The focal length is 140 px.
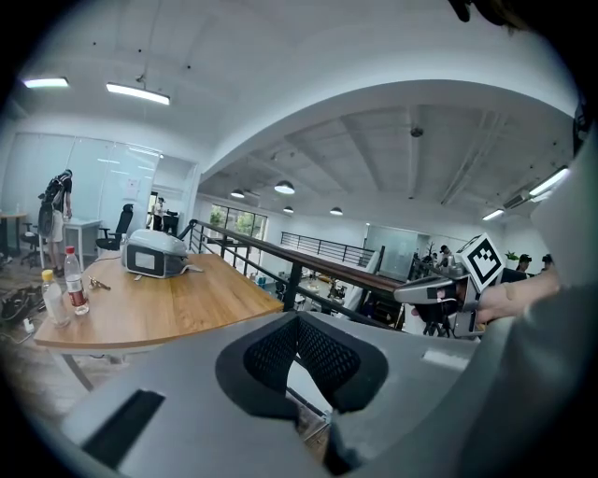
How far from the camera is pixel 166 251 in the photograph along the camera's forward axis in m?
0.572

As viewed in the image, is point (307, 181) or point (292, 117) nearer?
point (292, 117)

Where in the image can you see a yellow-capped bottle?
(52, 296)

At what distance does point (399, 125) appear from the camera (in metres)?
1.975

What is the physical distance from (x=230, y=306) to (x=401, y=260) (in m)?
6.954

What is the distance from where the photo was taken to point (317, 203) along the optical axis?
22.786 ft

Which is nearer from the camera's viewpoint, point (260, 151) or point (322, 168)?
point (260, 151)

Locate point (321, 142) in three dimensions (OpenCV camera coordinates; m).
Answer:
(0.619, -2.615, 3.292)

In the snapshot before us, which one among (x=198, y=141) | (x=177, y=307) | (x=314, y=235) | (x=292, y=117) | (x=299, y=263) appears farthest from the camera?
(x=314, y=235)

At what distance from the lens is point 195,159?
8.663 feet

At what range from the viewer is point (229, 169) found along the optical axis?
511.3 cm

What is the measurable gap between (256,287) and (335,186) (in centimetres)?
588.7

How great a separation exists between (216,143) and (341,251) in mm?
6309

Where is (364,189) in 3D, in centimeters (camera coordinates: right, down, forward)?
(281.8, -219.7, 550.1)

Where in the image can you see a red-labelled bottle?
(74,280)

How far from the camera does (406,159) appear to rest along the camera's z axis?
290.1cm

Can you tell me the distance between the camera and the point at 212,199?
549.9cm

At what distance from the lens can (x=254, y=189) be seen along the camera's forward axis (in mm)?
6215

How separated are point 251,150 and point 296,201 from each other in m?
5.933
